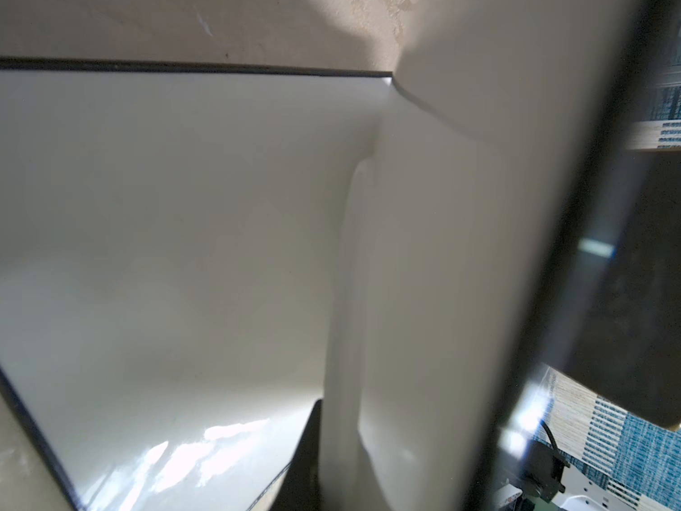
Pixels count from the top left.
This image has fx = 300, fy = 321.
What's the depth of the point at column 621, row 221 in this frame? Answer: About 25.9 centimetres.
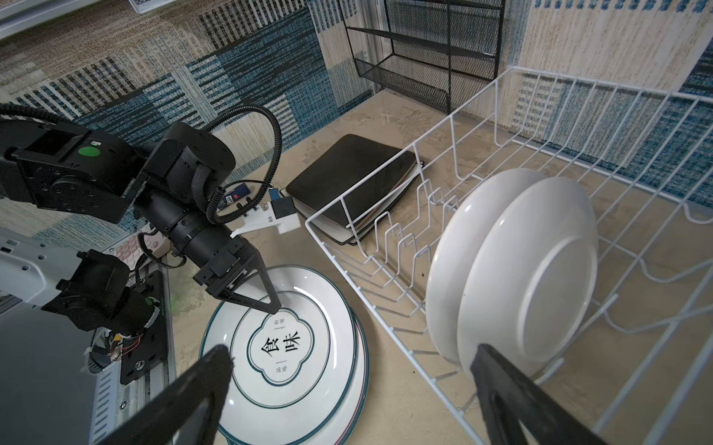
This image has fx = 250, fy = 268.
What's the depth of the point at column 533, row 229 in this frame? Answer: About 19.0 centimetres.
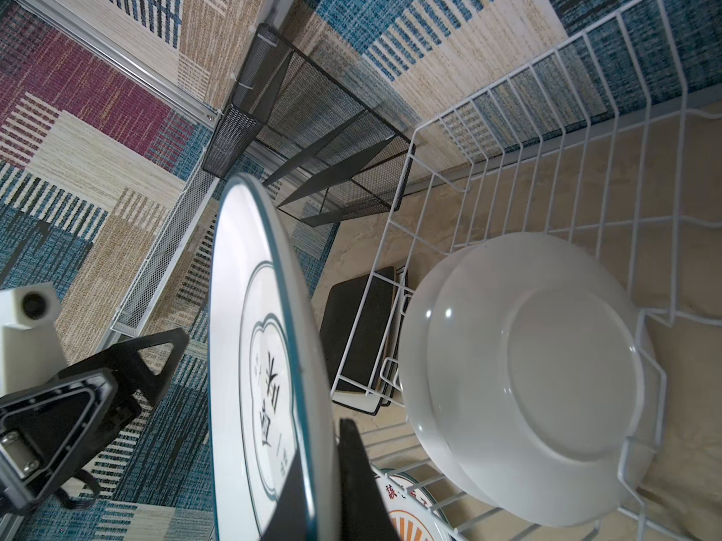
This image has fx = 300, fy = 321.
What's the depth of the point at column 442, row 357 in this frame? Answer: About 22.3 centimetres.
